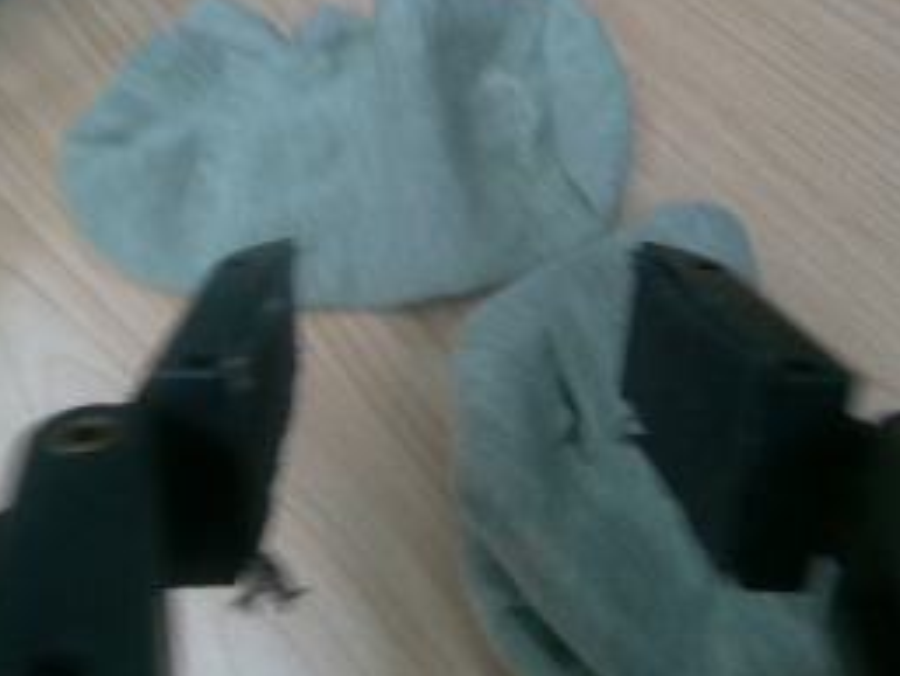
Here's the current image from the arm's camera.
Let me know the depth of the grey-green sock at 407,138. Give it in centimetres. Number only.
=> 15.9
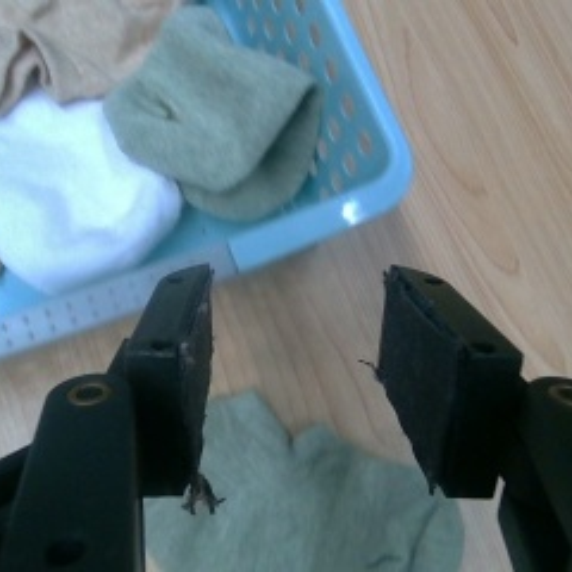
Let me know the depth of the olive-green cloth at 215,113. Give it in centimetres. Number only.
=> 20.8
